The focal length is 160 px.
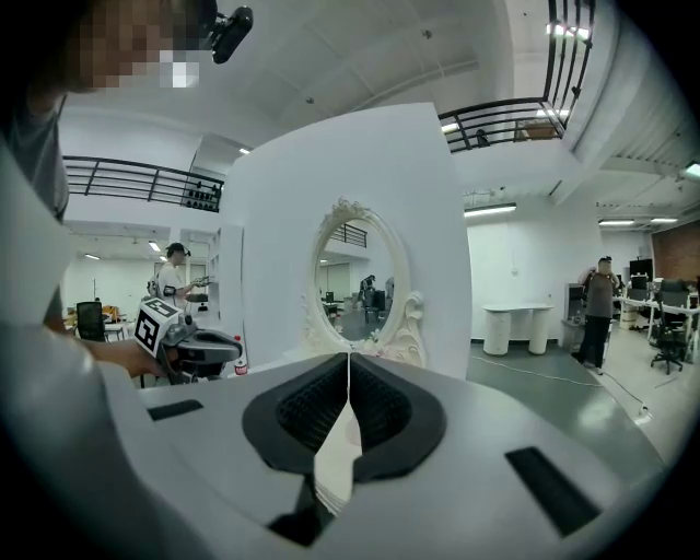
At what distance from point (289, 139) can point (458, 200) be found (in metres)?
1.49

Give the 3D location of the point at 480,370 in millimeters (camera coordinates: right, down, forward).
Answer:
(1725, 1252, 1701)

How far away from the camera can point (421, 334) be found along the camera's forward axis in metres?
0.53

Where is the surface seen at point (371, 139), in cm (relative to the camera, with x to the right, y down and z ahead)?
(9.6, -65.5, 65.8)

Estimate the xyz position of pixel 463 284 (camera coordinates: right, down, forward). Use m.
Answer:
(0.356, 0.027, 0.469)

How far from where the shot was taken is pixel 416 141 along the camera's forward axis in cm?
53.9

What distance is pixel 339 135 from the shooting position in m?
0.79

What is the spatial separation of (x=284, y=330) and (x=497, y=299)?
313.3 centimetres

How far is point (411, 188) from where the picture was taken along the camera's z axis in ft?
1.82

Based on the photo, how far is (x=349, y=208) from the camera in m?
0.67

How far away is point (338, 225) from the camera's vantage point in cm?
76.0

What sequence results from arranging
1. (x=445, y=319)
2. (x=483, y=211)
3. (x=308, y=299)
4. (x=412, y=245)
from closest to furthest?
(x=445, y=319) < (x=412, y=245) < (x=308, y=299) < (x=483, y=211)

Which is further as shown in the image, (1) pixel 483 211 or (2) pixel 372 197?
(1) pixel 483 211

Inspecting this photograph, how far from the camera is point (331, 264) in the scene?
824 mm

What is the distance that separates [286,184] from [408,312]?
1.20 m

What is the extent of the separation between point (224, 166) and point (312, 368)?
19.260ft

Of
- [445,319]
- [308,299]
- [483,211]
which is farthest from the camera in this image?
[483,211]

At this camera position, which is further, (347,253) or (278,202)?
(278,202)

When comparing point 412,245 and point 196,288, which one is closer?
point 412,245

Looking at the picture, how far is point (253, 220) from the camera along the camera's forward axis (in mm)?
1483

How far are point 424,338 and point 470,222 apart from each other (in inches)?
118.47

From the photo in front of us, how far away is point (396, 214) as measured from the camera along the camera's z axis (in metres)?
0.59

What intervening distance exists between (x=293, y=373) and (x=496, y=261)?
131.11 inches
